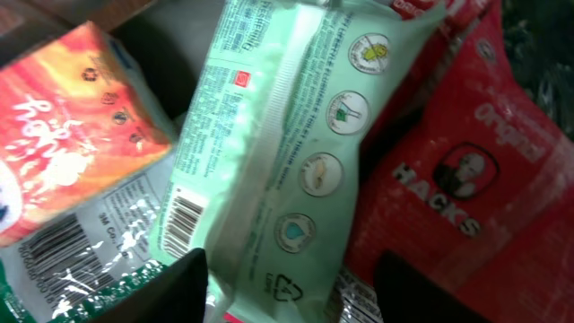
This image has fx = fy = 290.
If the orange packet @ column 62, row 117 were nudged slightly leftward in the image, would it get farther sideways from the mint-green packet @ column 287, row 135?
A) no
B) yes
B
In this frame rotated by 180 degrees, is the mint-green packet @ column 287, row 135 to the left or right of the orange packet @ column 62, row 117?
A) left
B) right
A
